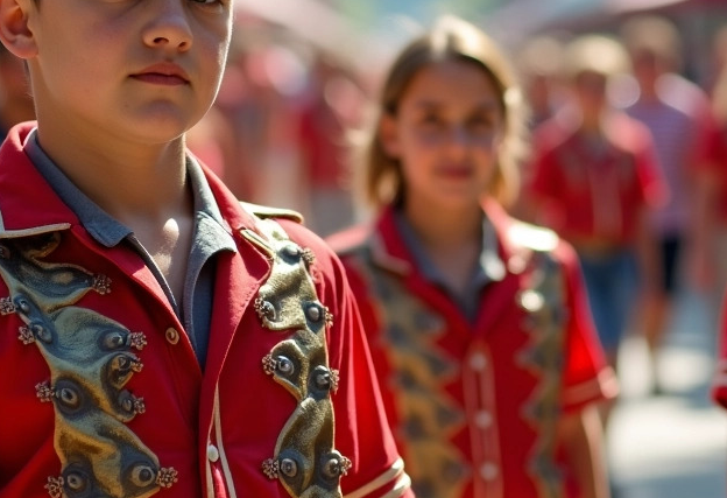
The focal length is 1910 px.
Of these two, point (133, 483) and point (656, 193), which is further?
point (656, 193)

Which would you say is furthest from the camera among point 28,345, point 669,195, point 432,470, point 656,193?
point 669,195

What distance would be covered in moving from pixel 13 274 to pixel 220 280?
10.7 inches

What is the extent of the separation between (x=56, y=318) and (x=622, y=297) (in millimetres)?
8371

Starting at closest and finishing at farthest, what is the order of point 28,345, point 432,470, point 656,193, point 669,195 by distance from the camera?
point 28,345, point 432,470, point 656,193, point 669,195

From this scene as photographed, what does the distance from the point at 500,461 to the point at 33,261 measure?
6.47 ft

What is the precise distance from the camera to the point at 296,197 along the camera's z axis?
1831 cm

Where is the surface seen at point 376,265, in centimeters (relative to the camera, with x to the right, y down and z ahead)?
(3, 4, 428)

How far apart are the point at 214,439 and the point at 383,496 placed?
1.34ft

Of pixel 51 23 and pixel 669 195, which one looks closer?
pixel 51 23

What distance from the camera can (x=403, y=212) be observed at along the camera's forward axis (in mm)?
4468

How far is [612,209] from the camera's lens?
10.2 meters

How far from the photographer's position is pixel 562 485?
13.5 ft

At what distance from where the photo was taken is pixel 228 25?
2392 mm

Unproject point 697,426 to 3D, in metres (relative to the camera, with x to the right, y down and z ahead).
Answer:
(1.99, 1.06, 11.32)

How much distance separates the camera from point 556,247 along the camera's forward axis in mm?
4360

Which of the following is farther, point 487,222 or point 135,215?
point 487,222

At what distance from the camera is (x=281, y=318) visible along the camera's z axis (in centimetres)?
239

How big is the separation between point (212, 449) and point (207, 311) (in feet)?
0.64

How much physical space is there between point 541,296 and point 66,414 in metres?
2.17

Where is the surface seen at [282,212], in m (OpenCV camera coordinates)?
(-0.11, -0.05, 2.68)

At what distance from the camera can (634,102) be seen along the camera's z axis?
1385 cm

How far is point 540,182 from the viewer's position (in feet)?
33.9
